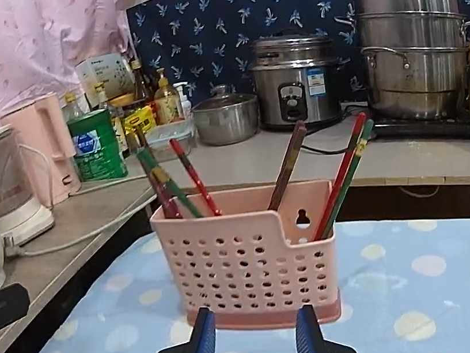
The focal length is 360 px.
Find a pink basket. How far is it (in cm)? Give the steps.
Position in the image: (241, 263)
Edges: (170, 268), (335, 250)
Size in pixels = √((335 − 170)² + (268 − 250)²) = 166 px
Actual size ≈ 17.7 cm
Distance = focal length × actual size / size in pixels = 360 × 17.7 / 166 = 38.4 cm
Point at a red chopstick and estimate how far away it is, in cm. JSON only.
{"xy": [360, 120], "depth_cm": 32.3}
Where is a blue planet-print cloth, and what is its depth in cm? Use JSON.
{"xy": [455, 310], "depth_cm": 35.2}
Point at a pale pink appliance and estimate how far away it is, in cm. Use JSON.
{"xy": [40, 125], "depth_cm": 65.1}
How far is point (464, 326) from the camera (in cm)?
32.8
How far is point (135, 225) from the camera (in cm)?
70.5
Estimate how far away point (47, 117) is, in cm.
65.3
